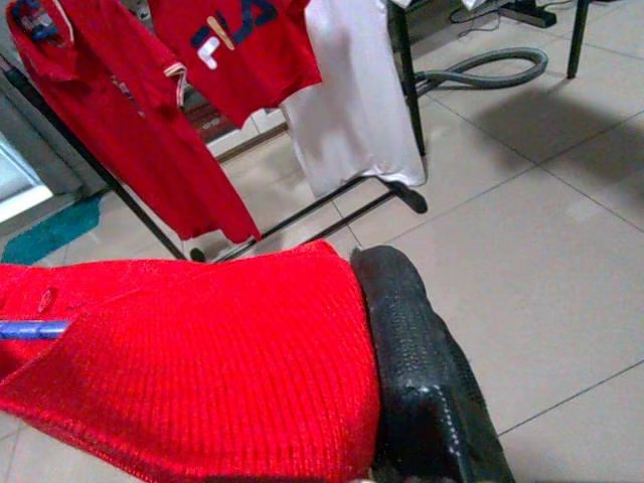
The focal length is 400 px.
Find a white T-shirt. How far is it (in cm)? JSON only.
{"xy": [349, 125], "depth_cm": 105.2}
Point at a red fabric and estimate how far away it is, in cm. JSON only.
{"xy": [188, 371], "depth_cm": 6.3}
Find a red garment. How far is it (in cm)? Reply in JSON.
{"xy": [247, 54], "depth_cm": 82.6}
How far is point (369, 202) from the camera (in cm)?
113.4
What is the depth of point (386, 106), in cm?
97.1
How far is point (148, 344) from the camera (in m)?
0.067
